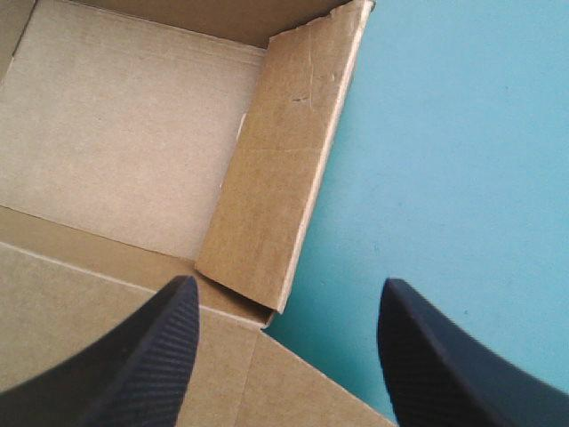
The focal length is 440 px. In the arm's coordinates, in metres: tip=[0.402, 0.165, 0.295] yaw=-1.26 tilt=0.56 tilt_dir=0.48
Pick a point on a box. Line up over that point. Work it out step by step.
Box: pixel (169, 126)
Spot straight below the gripper: (311, 288)
Offset right in the image ≈ -0.113 m
Offset up in the image ≈ 0.122 m
Image right, in the arm's axes = (cos(yaw), sin(yaw)) = (cos(-1.26), sin(-1.26)) = (0.306, -0.952)
Image up, in the arm's axes = (-sin(yaw), cos(yaw)) = (0.952, 0.306)
Move = offset right · image right + offset up · image up = -0.113 · (0.306, -0.952) + 0.122 · (0.952, 0.306) = (0.082, 0.145) m
Target = tip + move = (0.402, 0.165) + (0.082, 0.145) = (0.484, 0.310) m
Length of the move = √(0.082² + 0.145²) = 0.167 m
Lined up before moving (within 0.02 m)? 0.167 ≥ 0.02, so no
